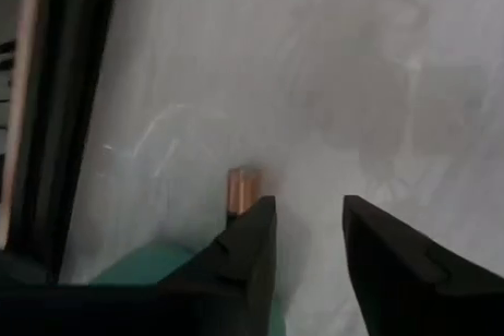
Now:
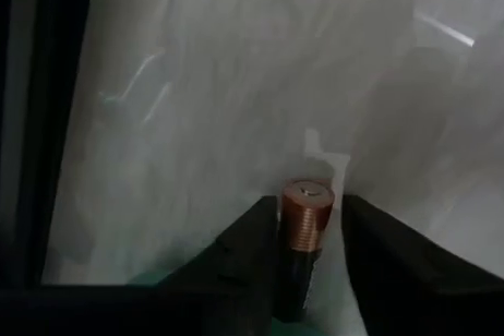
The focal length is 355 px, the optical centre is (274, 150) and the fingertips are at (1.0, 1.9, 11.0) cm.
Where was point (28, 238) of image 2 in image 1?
[54, 232]
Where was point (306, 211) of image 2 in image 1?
[241, 185]
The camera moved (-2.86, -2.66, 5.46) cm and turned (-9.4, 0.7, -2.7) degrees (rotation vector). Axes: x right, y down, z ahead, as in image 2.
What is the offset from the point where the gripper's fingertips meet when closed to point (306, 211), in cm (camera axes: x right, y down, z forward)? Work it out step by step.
Match in image 1: (241, 185)
Lens distortion: small
Without the rotation = (241, 185) rotated by (9.4, -0.7, 2.7) degrees = (236, 125)
Shift in y = 125 − 211 = -86 px
Pixels from centre = 125 − 150 = -25 px
Depth = (focal length × move down − pixels from centre × move ahead) / shift = (355 × (-2.66) − (-25) × 5.46) / (-86) = (-944.3 − (-136.5)) / (-86) = -807.8 / (-86) = 9.4 cm
Right of the camera = (x − centre x) × depth / focal length = (306 − 274) × 9.4 / 355 = 0.8 cm
Down from the camera = (y − centre y) × depth / focal length = (211 − 150) × 9.4 / 355 = 1.6 cm
Offset = (right, down, depth) − fingertips = (0.8, 1.6, 9.4) − (1.0, 1.9, 11.0) = (-0.2, -0.3, -1.6) cm
Between the fingers? yes
